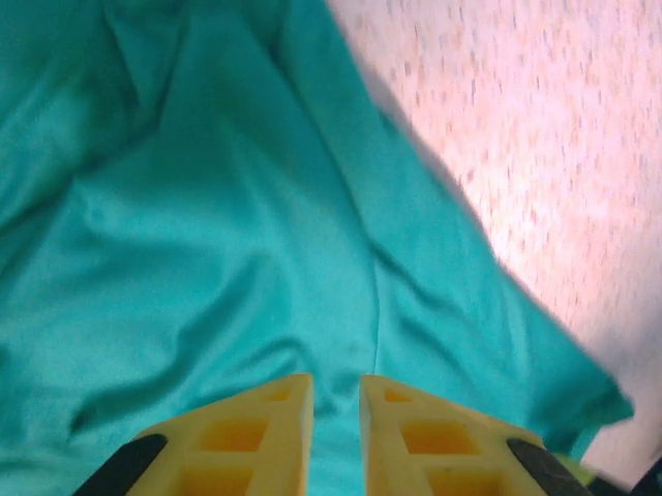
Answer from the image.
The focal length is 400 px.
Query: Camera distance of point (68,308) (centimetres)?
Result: 13.2 cm
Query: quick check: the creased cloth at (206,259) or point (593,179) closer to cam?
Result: the creased cloth at (206,259)
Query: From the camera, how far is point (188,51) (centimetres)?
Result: 12.1 cm
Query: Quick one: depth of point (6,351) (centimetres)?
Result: 12.9 cm
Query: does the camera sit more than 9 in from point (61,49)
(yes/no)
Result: no
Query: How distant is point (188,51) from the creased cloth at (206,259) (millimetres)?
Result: 69 mm
